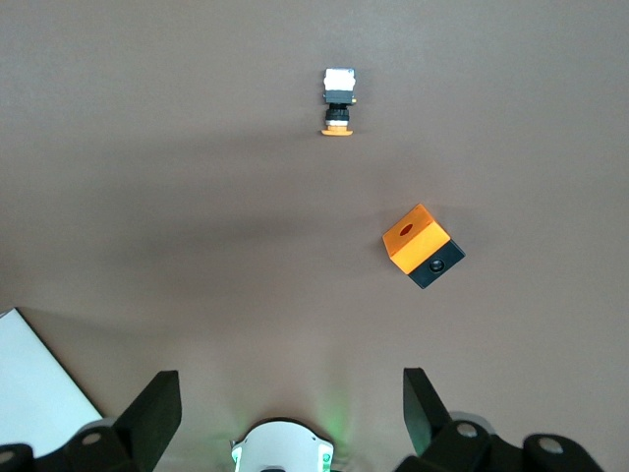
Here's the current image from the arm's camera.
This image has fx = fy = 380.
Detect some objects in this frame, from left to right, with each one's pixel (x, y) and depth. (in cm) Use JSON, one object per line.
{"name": "white panel", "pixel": [41, 407], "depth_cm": 58.0}
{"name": "orange and black block", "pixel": [418, 245], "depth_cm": 47.0}

